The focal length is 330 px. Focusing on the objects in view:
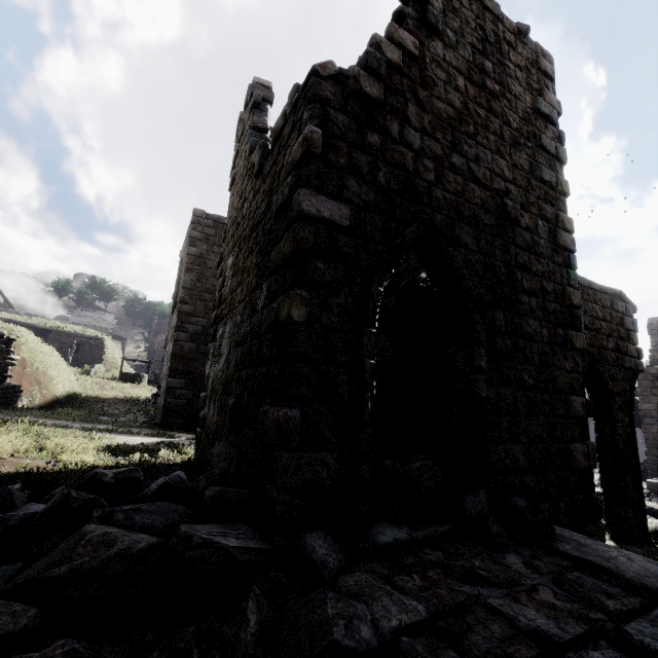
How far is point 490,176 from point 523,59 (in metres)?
3.64

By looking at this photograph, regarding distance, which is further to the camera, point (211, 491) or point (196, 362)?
point (196, 362)

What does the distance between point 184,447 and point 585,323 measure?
452 inches

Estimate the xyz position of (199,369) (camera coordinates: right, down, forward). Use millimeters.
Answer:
(-5923, 1864, 15102)

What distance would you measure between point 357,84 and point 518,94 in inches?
174

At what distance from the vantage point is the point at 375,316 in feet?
13.3

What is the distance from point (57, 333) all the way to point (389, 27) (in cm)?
3162

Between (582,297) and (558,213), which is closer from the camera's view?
(558,213)

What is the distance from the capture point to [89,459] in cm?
641

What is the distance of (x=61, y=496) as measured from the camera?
11.8 ft

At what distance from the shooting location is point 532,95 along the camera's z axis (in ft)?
23.0

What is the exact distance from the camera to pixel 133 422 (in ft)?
49.3

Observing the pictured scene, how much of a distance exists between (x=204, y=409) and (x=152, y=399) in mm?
17354

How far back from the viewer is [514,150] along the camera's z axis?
20.7 feet

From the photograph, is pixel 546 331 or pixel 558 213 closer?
pixel 546 331

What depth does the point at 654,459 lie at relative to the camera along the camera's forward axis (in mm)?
18359

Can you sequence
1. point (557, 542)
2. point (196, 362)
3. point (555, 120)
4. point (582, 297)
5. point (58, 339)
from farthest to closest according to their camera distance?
point (58, 339), point (196, 362), point (582, 297), point (555, 120), point (557, 542)

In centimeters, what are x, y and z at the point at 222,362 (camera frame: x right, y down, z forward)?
(-217, 68, 671)

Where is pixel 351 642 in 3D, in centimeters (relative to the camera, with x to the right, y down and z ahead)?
(15, 208, 219)

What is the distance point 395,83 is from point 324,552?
243 inches

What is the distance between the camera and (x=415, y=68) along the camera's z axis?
17.2ft

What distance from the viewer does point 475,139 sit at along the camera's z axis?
5730 millimetres

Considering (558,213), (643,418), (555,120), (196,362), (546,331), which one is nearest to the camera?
(546,331)
